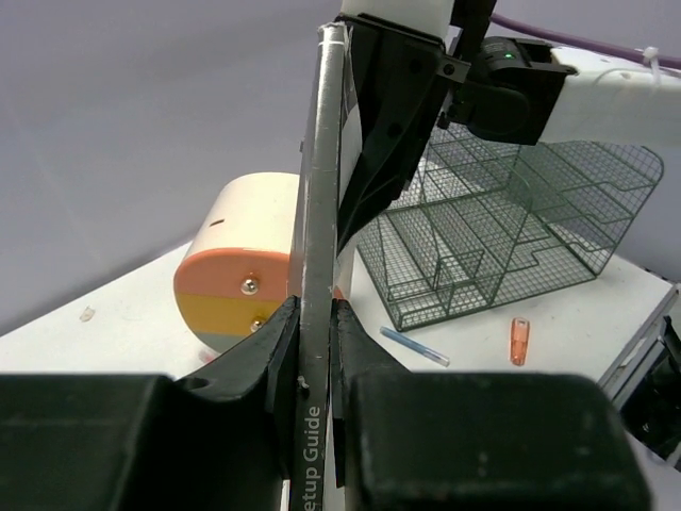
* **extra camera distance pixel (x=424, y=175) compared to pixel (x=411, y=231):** 142 millimetres
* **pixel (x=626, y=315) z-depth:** 705 millimetres
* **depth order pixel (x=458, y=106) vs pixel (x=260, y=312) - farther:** Pixel (x=260, y=312)
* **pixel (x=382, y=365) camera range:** 84 millimetres
